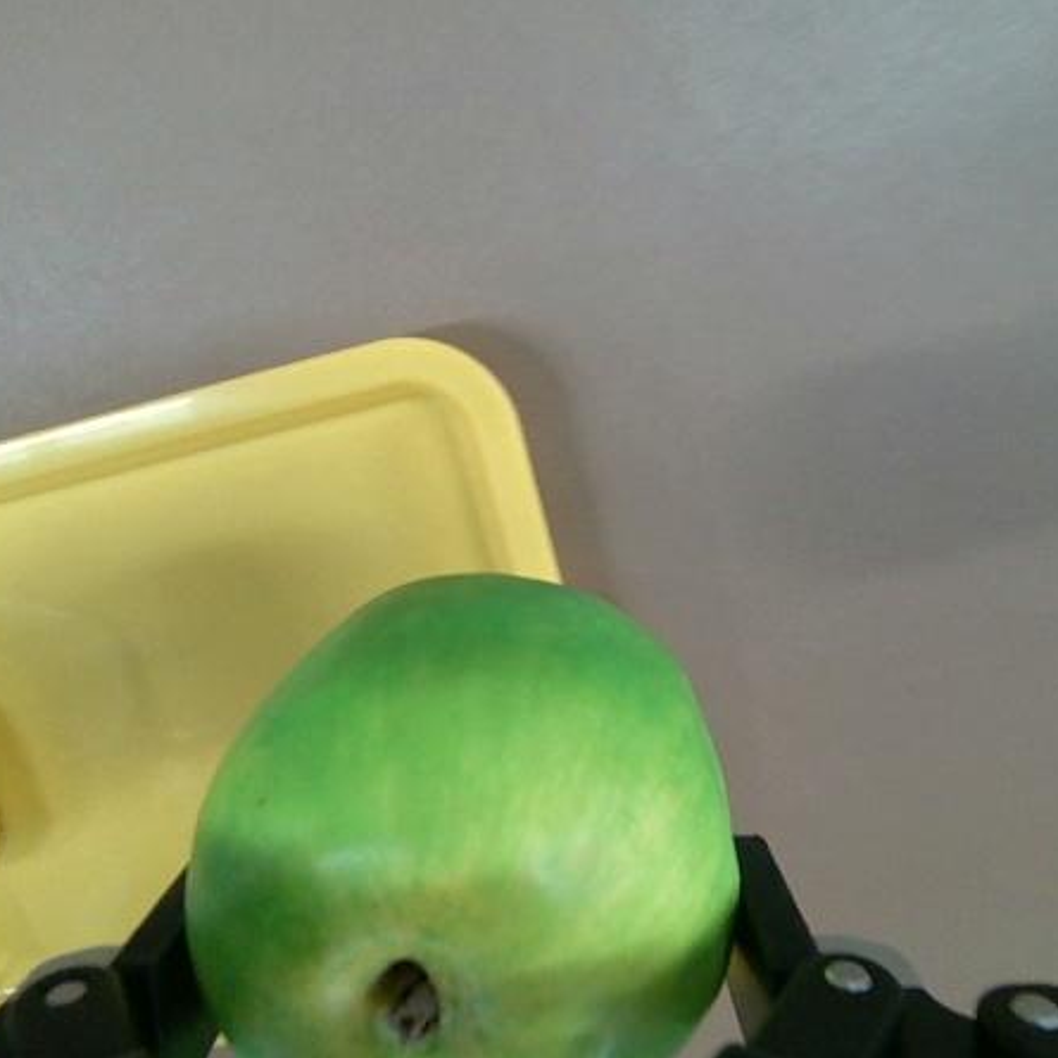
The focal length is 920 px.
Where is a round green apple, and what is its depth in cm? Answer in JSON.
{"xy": [462, 885], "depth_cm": 10.6}
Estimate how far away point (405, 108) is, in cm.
30.1
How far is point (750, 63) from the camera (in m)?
0.295
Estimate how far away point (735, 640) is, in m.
0.358
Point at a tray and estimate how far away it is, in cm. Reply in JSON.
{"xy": [89, 593], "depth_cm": 35.3}
